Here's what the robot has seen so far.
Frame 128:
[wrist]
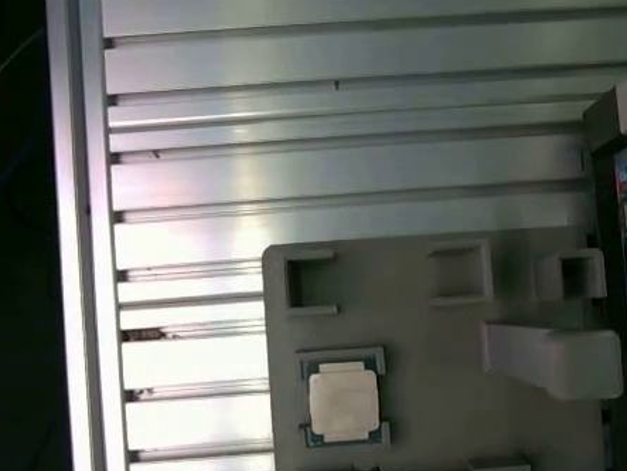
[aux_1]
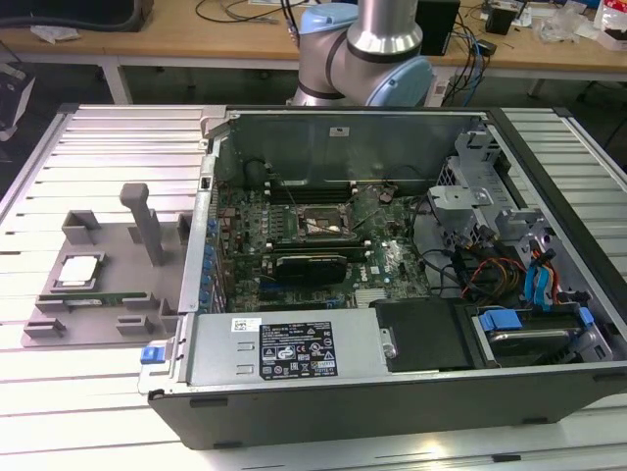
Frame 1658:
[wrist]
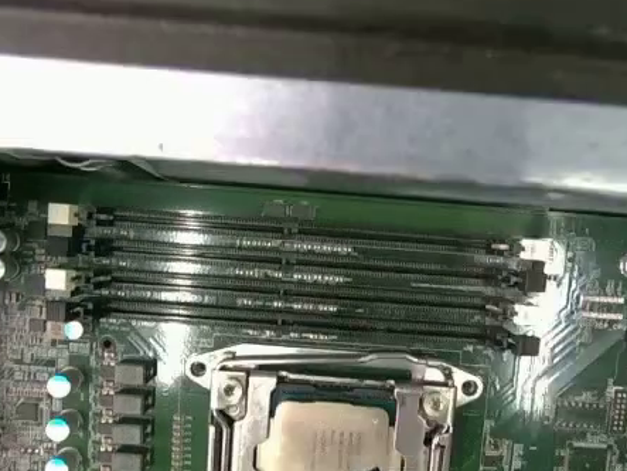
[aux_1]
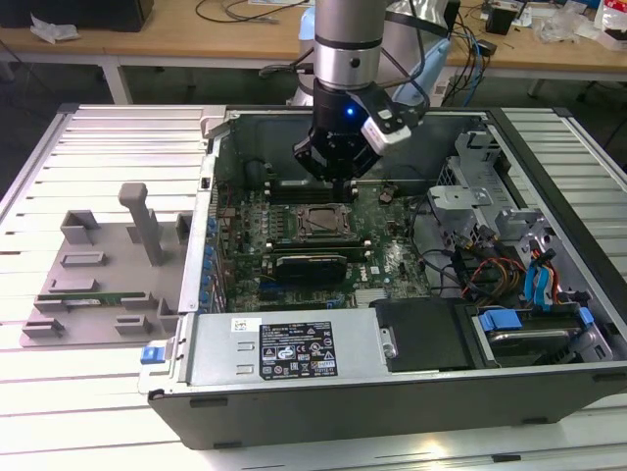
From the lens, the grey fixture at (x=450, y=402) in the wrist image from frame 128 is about 35.5 cm away.
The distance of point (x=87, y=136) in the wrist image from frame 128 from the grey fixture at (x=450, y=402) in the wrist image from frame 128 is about 30.1 cm.
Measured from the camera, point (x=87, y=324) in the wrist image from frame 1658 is 19.5 cm away.
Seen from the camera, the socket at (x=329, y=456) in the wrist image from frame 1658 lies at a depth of 18.5 cm.
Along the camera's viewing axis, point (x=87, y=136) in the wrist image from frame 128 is 39.3 cm out.
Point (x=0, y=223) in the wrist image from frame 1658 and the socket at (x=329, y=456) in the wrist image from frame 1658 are 13.8 cm apart.
